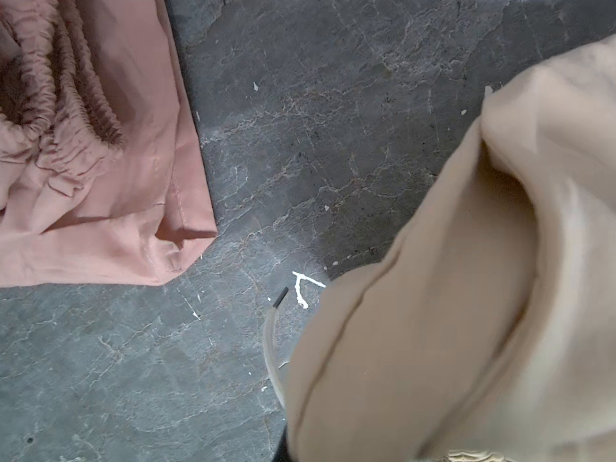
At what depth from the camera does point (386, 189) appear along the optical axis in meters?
0.189

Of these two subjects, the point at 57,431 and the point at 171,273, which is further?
the point at 57,431

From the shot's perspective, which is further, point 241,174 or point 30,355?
point 30,355

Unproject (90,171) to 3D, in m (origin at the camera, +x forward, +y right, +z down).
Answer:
(0.178, -0.115, -0.031)

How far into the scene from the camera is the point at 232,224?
0.690ft

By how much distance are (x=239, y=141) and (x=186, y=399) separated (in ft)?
0.597

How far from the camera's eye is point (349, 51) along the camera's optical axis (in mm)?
170

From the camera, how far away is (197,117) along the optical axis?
0.640 feet

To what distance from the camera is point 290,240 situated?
0.680 ft

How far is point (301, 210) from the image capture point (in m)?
0.200

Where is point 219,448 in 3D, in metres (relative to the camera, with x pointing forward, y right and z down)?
(0.262, -0.065, 0.151)

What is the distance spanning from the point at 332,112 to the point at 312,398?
0.145 metres

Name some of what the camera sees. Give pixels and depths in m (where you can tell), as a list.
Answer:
- pink shorts (29, 123): 0.157 m
- cloth (520, 294)

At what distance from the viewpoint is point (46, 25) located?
15.3 cm

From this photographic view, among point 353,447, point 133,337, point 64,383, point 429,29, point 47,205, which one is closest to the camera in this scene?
point 353,447

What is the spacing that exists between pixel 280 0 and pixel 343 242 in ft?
0.447

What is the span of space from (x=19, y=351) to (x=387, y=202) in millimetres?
288

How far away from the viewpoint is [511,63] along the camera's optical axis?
0.159m
